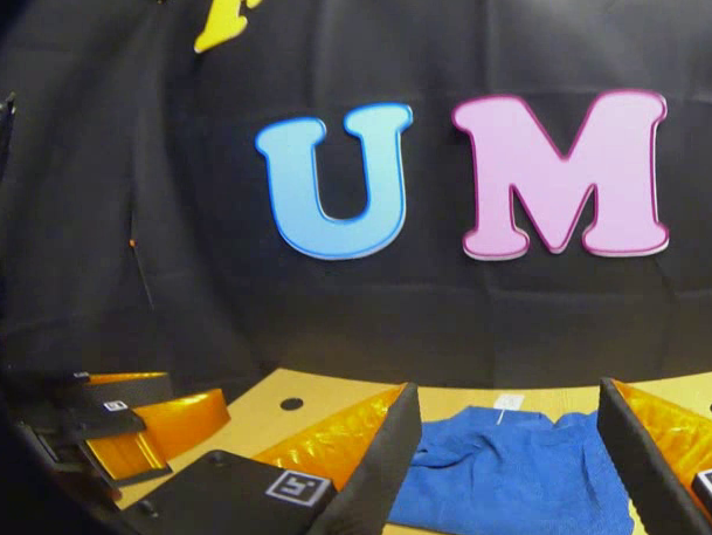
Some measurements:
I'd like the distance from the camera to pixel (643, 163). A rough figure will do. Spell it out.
Four hundred fifty-seven millimetres
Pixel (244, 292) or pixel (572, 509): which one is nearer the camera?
Pixel (572, 509)
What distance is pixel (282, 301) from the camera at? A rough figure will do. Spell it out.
Eight hundred nineteen millimetres
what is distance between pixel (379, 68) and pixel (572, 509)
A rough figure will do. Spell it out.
Eight hundred seventy millimetres
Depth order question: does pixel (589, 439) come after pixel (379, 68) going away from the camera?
No
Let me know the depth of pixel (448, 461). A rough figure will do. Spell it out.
Five hundred four millimetres
